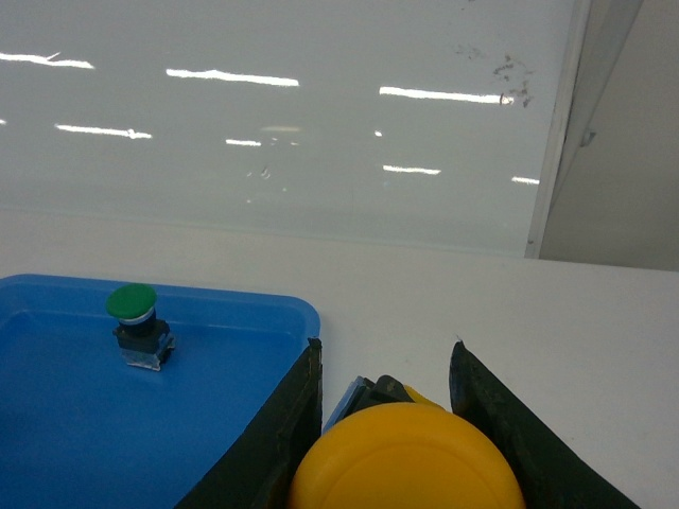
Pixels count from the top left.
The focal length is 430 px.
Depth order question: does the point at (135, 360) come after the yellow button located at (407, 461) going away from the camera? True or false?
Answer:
true
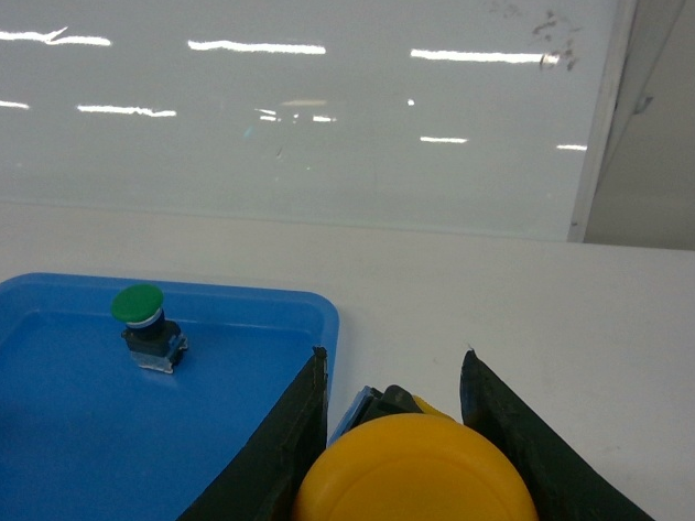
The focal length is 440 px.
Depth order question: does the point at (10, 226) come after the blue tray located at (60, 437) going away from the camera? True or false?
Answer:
true
